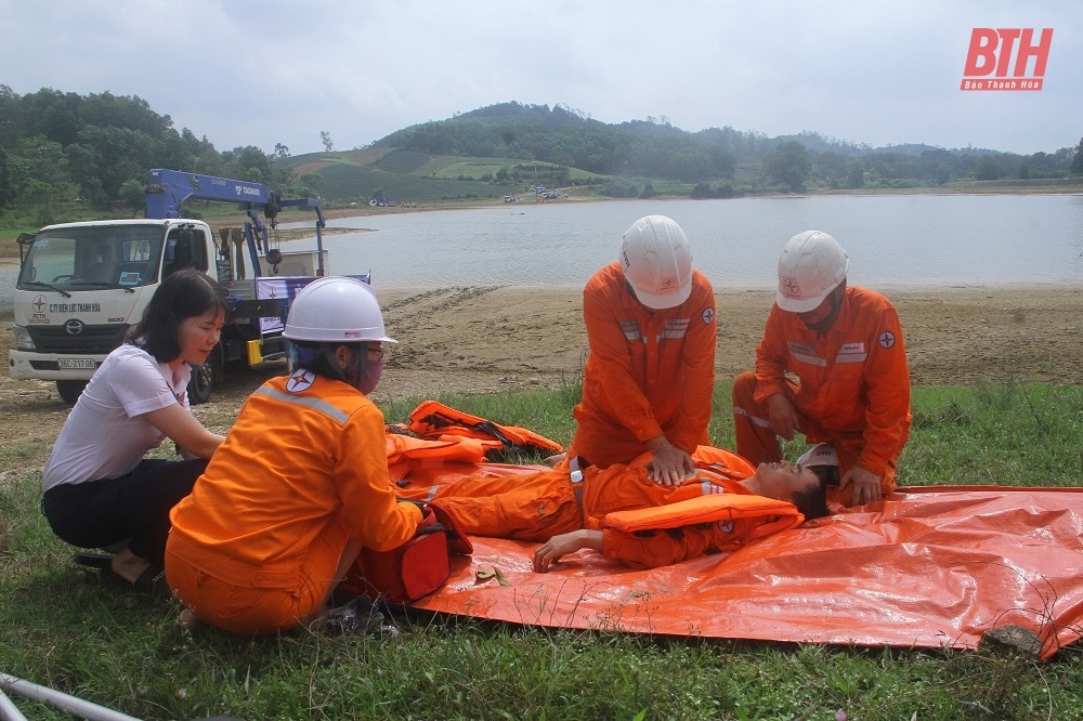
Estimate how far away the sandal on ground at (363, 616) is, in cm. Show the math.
Opposite edges: (326, 623), (399, 629)
Physical size ≈ 26.7 cm
Size in the image = √((399 - 326)² + (629 - 623)²) = 73 px
Focal length ≈ 840 px
Distance = focal length × physical size / size in the image = 840 × 26.7 / 73 = 307.2 cm
